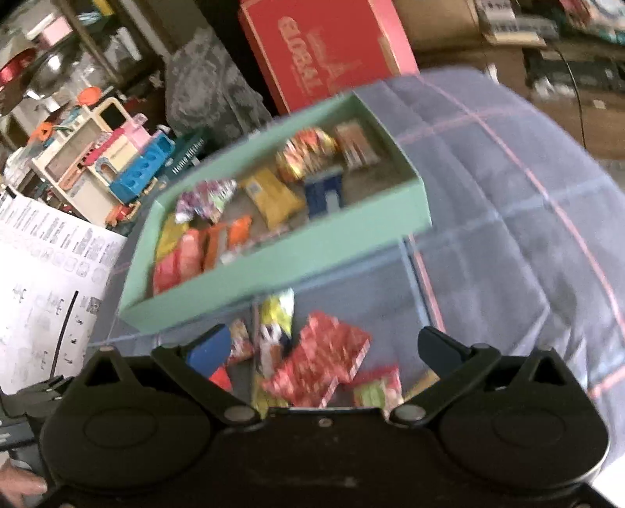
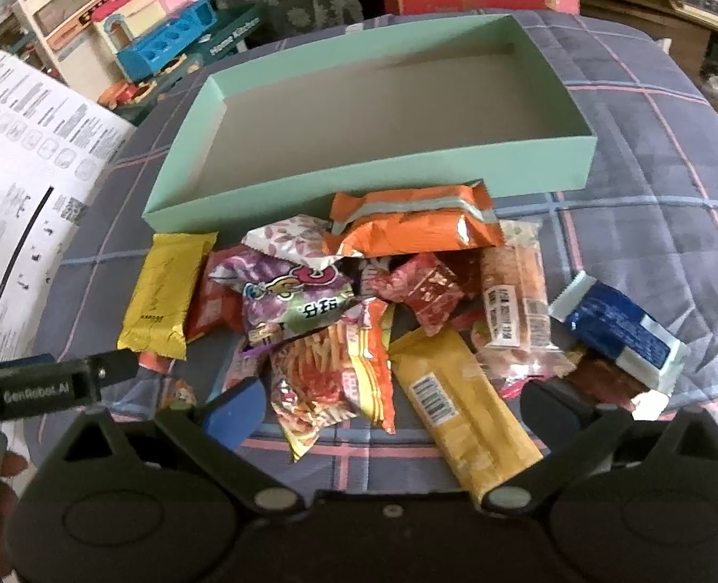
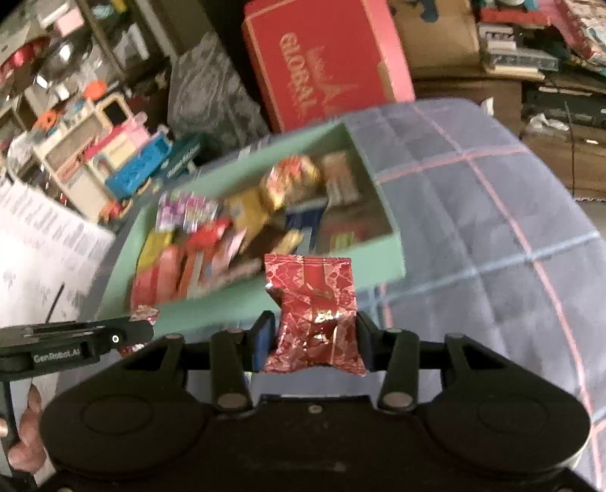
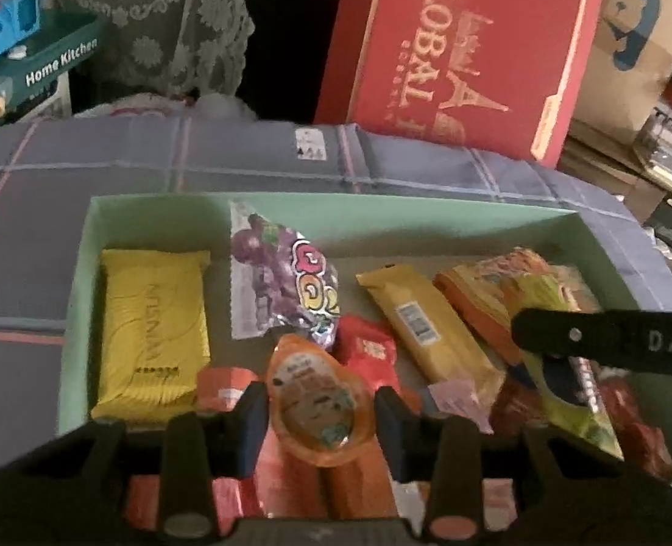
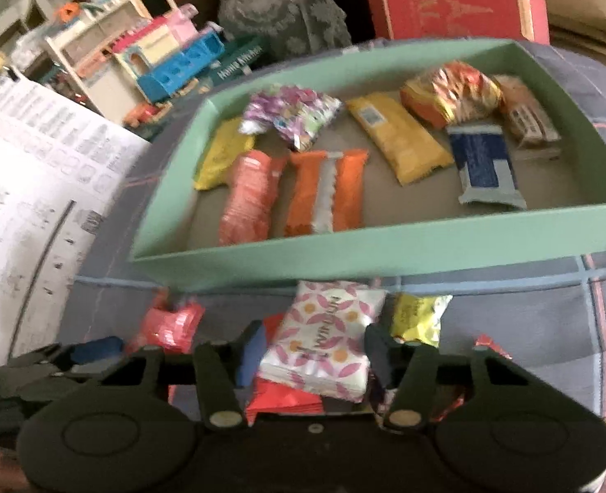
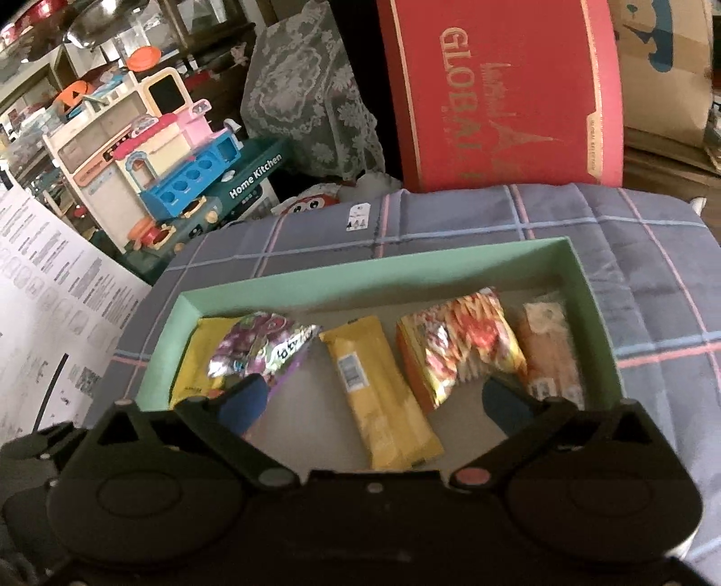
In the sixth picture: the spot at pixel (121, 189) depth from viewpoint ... 26.4 in
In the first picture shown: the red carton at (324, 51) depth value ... 20.4 in
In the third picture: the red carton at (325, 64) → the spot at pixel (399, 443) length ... 25.4 in
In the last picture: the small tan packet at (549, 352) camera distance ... 7.9 in
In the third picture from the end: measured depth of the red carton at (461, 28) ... 19.0 in
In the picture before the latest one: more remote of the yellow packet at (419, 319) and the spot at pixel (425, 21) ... The spot at pixel (425, 21)
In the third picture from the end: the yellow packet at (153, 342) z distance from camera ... 8.8 in
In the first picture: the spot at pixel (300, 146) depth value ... 13.5 in
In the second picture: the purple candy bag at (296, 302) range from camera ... 9.3 in
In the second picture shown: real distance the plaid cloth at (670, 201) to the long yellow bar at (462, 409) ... 9.9 in
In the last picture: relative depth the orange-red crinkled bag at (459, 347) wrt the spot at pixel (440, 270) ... -2.2 in
